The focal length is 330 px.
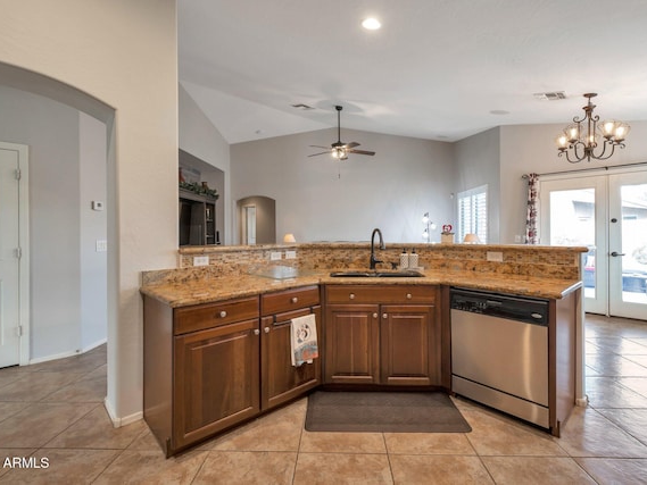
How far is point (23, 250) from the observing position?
10.2ft

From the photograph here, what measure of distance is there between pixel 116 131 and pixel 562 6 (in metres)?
3.34

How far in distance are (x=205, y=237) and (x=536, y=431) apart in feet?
16.6

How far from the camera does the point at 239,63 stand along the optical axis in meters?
3.78

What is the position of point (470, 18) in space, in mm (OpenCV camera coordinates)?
(1216, -1852, 2705)

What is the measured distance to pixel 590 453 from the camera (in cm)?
179

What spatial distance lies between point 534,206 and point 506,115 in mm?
1474

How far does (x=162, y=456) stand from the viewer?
6.05 feet

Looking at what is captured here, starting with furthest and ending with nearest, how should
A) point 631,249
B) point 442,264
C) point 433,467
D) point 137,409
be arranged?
point 631,249 > point 442,264 > point 137,409 > point 433,467

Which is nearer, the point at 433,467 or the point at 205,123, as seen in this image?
the point at 433,467

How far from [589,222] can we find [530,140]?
154cm

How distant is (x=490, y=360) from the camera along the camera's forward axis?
2171 mm

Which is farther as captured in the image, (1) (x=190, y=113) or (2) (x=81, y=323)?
(1) (x=190, y=113)

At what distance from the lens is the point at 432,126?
589 cm

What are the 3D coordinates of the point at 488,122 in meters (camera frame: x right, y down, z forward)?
(2.71, -1.97, 5.35)

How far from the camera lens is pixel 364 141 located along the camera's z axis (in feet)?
22.2

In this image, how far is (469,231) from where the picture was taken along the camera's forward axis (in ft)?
21.2

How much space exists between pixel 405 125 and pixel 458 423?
201 inches

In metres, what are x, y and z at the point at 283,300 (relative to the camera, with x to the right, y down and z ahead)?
(-0.26, 0.39, 2.22)

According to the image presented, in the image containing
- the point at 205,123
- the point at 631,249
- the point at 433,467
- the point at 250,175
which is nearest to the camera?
the point at 433,467

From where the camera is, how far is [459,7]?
8.42 feet

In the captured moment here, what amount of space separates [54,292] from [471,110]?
5642 millimetres
